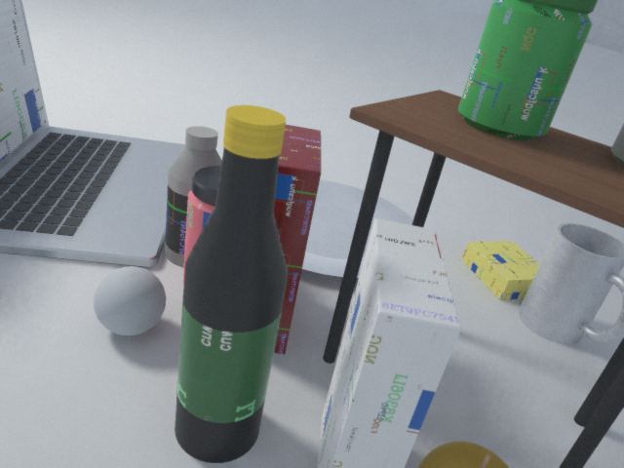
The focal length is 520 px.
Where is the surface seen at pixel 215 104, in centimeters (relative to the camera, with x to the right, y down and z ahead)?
(-18.8, -25.3, 101.1)

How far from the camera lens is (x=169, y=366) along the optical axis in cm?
41.1

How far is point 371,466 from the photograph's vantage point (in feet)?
0.908

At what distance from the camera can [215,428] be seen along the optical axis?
12.89 inches

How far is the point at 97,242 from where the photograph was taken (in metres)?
0.519

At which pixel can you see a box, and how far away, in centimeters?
[389, 351], 23.7 centimeters

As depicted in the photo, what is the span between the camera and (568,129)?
4.443 feet

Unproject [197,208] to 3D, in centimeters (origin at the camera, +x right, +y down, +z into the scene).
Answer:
(-9.8, -2.2, 44.0)

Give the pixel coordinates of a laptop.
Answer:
[72, 174]

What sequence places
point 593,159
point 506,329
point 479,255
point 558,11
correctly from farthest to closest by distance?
point 479,255 → point 506,329 → point 593,159 → point 558,11

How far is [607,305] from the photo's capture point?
24.04 inches

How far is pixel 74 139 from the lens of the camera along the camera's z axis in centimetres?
72.3

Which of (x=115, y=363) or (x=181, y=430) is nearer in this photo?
(x=181, y=430)

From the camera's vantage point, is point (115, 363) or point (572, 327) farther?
point (572, 327)

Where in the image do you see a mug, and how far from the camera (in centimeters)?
(574,286), 49.7 centimeters

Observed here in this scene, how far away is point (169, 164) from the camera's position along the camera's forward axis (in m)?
0.708

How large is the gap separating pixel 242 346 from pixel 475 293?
36.4cm

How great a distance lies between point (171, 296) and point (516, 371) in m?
0.330

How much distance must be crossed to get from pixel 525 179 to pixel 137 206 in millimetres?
444

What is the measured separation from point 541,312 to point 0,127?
645 mm
